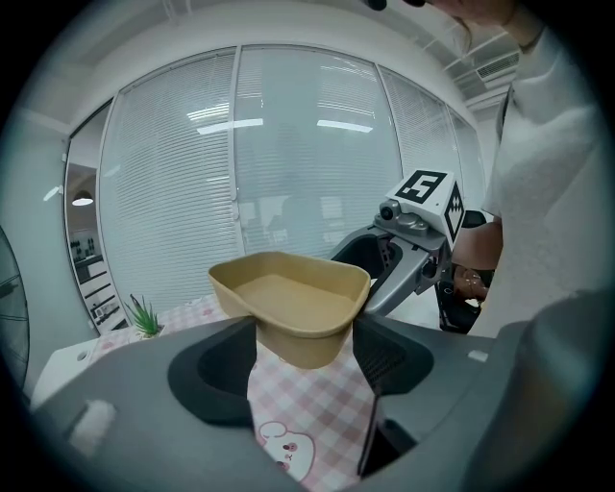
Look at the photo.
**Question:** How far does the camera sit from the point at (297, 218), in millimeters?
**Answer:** 777 millimeters

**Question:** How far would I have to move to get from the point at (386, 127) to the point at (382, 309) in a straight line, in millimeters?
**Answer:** 1241 millimeters

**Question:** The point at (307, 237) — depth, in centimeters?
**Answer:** 81.0 centimeters

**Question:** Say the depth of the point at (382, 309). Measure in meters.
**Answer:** 0.106 meters

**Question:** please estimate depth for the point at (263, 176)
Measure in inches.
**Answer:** 27.5 inches

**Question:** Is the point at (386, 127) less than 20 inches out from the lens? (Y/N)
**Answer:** N

